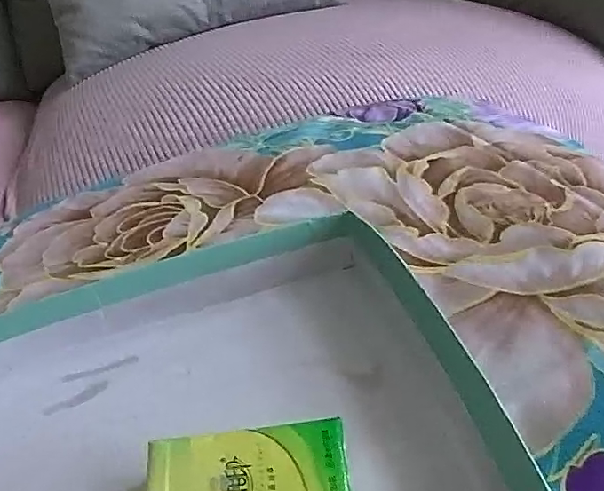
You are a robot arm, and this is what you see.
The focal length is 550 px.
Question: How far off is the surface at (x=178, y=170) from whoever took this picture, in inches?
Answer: Close to 15.2 in.

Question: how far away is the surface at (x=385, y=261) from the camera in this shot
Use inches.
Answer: Roughly 9.1 in from the viewpoint.

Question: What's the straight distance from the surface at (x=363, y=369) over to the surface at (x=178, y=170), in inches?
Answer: About 9.1 in, straight-line.

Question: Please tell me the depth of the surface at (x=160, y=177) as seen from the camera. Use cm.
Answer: Maybe 38.0 cm.

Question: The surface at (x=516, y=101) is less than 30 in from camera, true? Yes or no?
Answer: Yes.

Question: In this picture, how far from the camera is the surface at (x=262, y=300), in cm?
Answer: It's roughly 24.8 cm from the lens.

